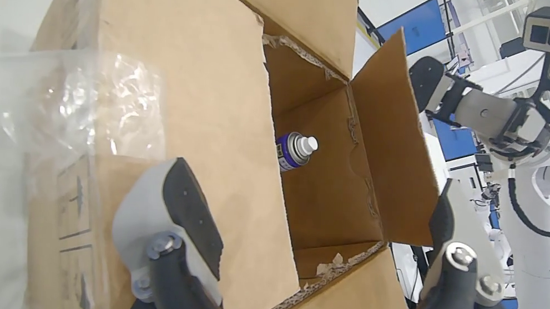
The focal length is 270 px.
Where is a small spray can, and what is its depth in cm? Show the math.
Location: (293, 147)
Opposite edges: (293, 132), (301, 166)
Span in the image = √((301 - 293)² + (166 - 132)²) = 35 px
True span ≈ 4.2 cm
Depth = focal length × true span / span in the image = 270 × 4.2 / 35 = 32.4 cm
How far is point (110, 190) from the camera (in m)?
0.105
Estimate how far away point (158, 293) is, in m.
0.063
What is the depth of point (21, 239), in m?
0.182
